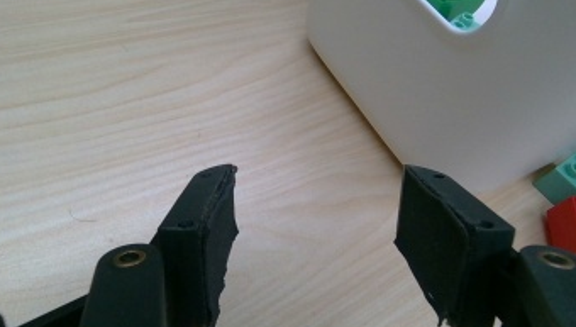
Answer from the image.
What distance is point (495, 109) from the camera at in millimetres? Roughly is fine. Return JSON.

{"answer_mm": 148}

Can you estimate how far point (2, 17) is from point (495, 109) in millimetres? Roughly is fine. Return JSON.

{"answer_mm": 280}

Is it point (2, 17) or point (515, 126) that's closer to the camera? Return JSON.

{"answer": "point (515, 126)"}

